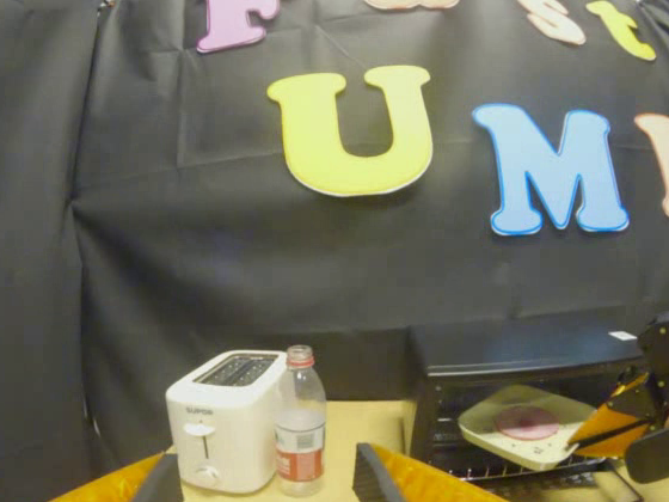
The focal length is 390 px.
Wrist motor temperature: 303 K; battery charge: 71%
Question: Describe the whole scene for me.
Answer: A white toaster and a clear plastic bottle stand side by side on a light-coloured table, with a black oven to their right. A pale board with a pinkish round piece on it is held up in front of the oven, next to a black and orange robot gripper. Behind everything hangs a black cloth with large colourful letters on it.

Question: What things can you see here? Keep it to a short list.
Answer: Toaster, plastic bottle, black oven, cutting board, colourful letters, black cloth

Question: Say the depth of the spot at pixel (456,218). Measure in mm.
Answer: 767

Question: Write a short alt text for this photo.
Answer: A robot workspace with kitchen items on a table in front of a black backdrop decorated with colourful letters.

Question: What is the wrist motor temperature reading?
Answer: The wrist motor temperature reads 303 K.

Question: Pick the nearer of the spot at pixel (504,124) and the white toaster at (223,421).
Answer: white toaster at (223,421)

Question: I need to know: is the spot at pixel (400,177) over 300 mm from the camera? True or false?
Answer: true

